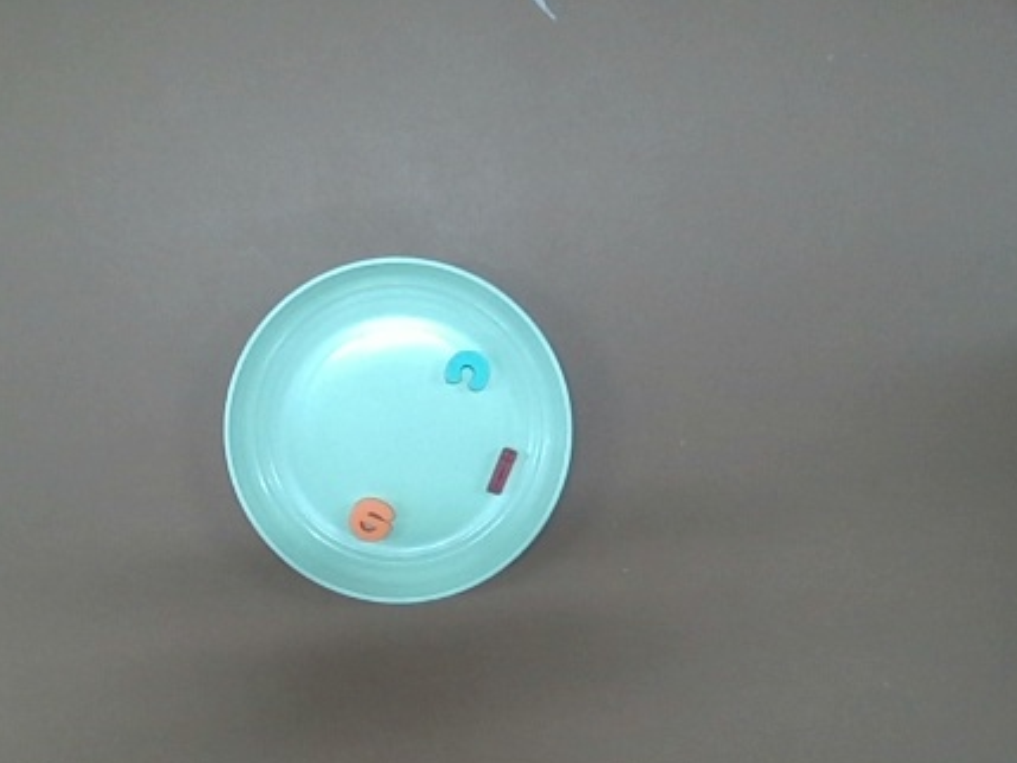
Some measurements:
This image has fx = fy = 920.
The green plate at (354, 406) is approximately 19.6 centimetres in width.
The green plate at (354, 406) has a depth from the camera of 54.1 centimetres.
